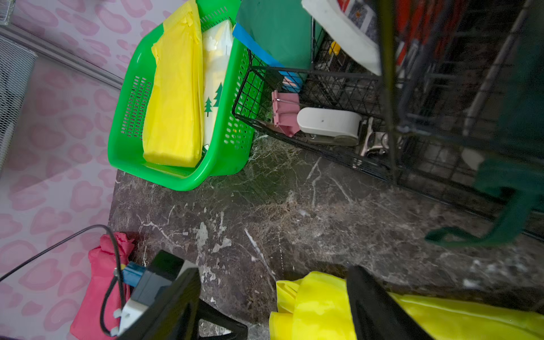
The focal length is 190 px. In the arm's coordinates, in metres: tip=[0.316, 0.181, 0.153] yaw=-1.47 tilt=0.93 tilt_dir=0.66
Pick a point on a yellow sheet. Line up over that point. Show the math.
Yellow sheet: at (172, 133)
Going straight down, the gripper lands at: (345, 253)
Gap right in the image ≈ -0.252 m
Gap up in the image ≈ 0.170 m
Image right, in the arm's axes = (cos(yaw), sin(yaw)) = (cos(-1.47), sin(-1.47)) = (0.101, -0.995)
Image up, in the arm's axes = (-sin(yaw), cos(yaw)) = (0.995, 0.101)
Move = gap right × image right + gap up × image up = -0.252 × (0.101, -0.995) + 0.170 × (0.995, 0.101) = (0.144, 0.268) m
New position = tip + move = (0.316, 0.181) + (0.144, 0.268) = (0.460, 0.449) m
Length of the move = √(0.144² + 0.268²) = 0.304 m
Lined up to begin with (within 0.02 m)? 0.304 ≥ 0.02, so no
